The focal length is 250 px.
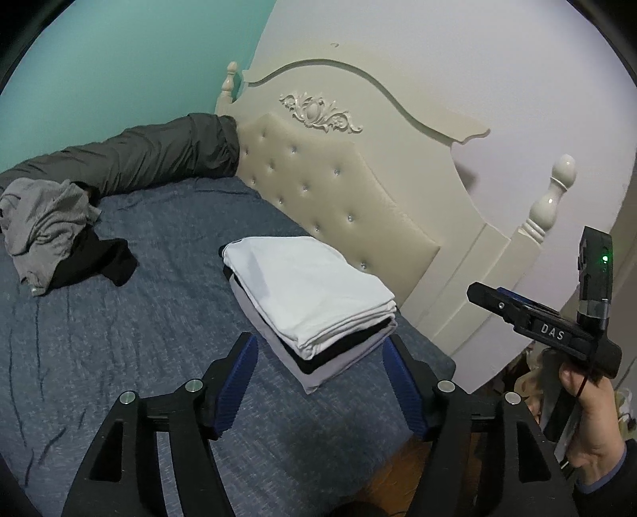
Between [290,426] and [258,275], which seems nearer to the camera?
[290,426]

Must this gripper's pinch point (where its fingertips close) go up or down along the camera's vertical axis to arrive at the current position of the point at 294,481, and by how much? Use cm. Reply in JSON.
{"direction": "down", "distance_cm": 29.6}

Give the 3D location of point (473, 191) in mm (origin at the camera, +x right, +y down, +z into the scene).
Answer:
(358, -189, 460)

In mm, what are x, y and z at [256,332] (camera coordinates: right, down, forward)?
(-125, 120, 489)

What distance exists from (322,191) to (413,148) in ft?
0.935

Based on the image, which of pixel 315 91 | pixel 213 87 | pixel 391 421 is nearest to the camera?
pixel 391 421

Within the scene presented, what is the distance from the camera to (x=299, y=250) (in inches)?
23.11

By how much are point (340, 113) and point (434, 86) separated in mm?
272

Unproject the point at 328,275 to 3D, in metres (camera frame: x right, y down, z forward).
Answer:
(0.024, 0.003, 0.524)

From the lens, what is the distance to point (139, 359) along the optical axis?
38.0 cm

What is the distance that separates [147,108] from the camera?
0.736 metres

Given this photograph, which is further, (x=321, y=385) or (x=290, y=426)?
(x=321, y=385)

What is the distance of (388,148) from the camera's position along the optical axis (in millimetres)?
524

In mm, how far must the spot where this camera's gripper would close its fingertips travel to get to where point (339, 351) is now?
337

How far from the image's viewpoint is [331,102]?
579mm

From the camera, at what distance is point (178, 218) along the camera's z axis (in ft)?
2.392

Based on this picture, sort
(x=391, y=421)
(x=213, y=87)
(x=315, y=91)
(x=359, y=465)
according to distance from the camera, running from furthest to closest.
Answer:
(x=213, y=87) → (x=315, y=91) → (x=391, y=421) → (x=359, y=465)

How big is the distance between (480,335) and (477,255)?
201 mm

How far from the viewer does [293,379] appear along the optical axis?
44.4cm

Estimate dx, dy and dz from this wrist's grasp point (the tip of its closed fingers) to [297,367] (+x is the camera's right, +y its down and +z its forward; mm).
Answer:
(-35, 138, 300)

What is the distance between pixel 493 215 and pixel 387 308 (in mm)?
331

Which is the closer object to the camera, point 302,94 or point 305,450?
point 305,450

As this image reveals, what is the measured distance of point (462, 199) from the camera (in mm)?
449

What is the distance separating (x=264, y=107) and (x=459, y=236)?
797 mm

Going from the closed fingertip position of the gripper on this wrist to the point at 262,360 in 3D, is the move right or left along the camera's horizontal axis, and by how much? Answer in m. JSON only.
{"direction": "left", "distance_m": 0.104}

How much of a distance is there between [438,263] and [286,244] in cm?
36.4

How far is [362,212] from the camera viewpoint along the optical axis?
0.593 metres
